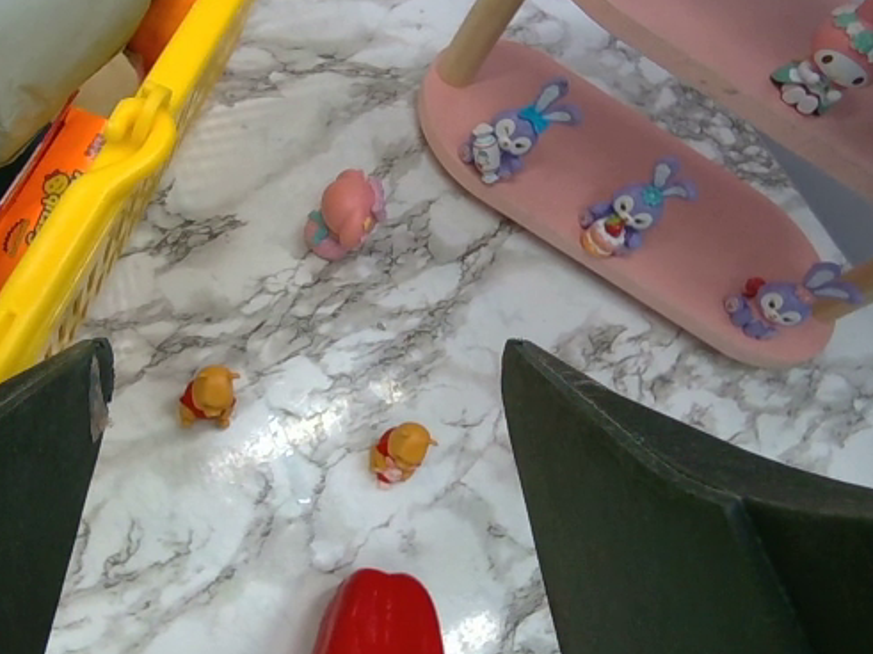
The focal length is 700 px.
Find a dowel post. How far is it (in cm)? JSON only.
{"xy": [468, 43], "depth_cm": 52.7}
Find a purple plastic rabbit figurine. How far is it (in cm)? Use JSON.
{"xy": [768, 306], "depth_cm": 50.5}
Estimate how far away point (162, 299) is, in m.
0.445
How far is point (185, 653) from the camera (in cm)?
36.5
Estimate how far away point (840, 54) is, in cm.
35.9
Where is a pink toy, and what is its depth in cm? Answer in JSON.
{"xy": [351, 212], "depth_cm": 45.1}
